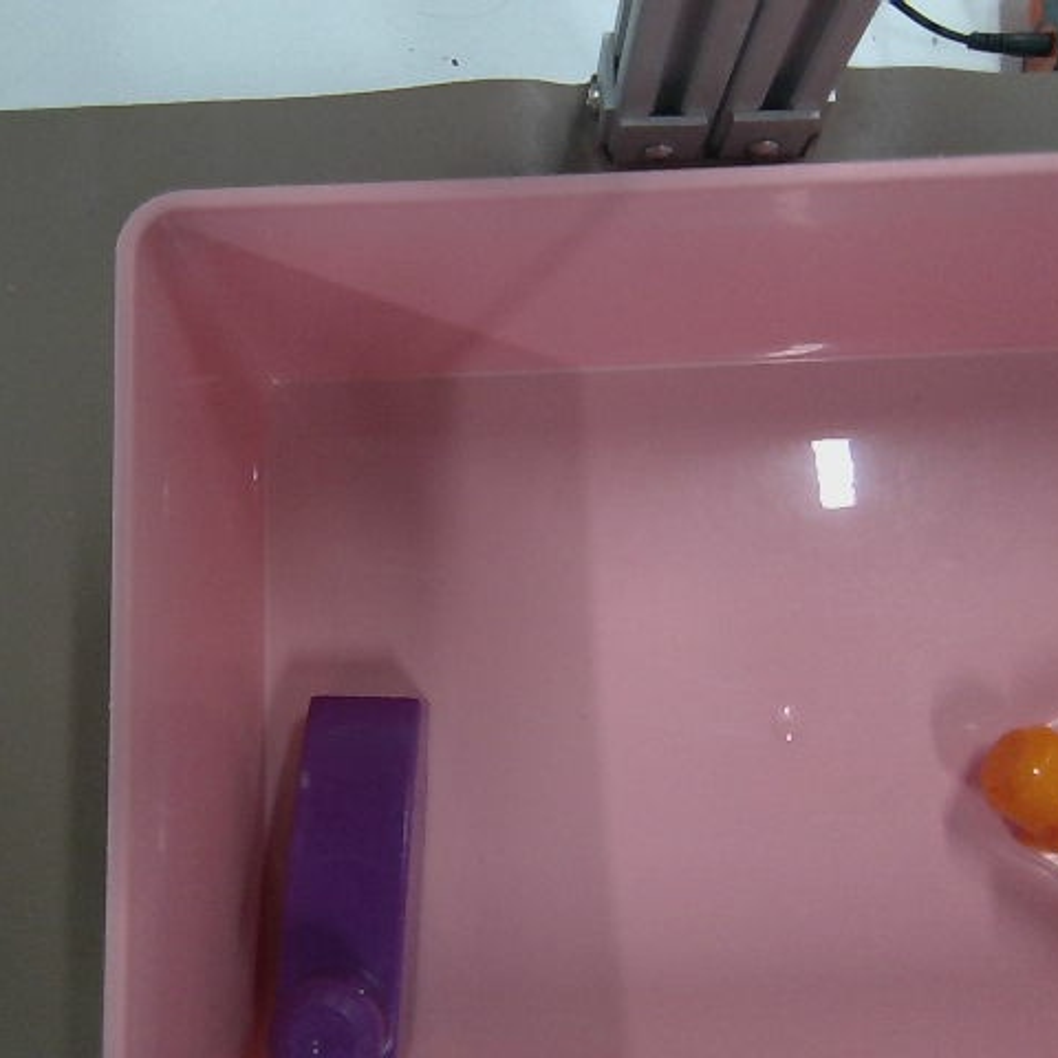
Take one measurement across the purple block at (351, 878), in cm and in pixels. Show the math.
Actual span ~ 3.1 cm
Edge pixels: (288, 872), (410, 884)
Apparent span = sqrt((410 - 288)**2 + (884 - 872)**2) = 123 px
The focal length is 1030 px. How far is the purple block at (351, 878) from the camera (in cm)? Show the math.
Depth = focal length * actual span / apparent span = 1030 * 3.1 / 123 = 26.0 cm
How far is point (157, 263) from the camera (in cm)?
23.1
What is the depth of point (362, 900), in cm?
25.8
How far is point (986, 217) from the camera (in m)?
0.236
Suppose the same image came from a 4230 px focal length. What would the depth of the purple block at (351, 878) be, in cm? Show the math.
Depth = focal length * actual span / apparent span = 4230 * 3.1 / 123 = 106.6 cm
